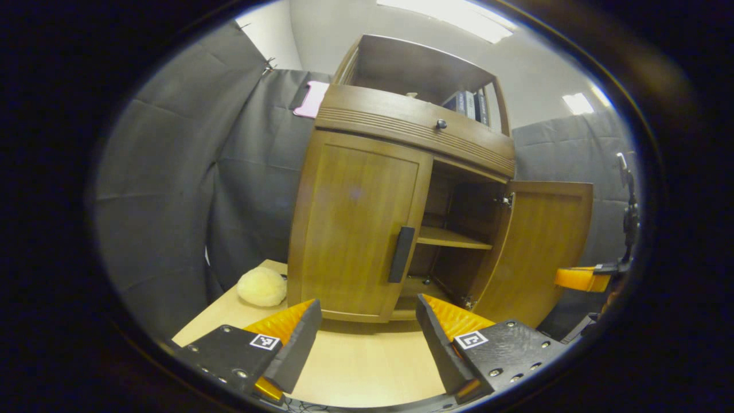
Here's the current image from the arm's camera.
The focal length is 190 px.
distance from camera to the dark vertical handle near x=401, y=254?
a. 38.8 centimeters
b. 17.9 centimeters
a
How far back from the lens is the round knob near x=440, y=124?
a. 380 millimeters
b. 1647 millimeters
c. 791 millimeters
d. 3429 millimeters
a
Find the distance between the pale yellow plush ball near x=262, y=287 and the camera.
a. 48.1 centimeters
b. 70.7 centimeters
a
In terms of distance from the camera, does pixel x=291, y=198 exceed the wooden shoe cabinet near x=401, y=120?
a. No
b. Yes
b
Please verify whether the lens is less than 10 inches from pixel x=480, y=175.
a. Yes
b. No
b
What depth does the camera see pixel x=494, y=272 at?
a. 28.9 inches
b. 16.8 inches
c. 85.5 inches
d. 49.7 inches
b
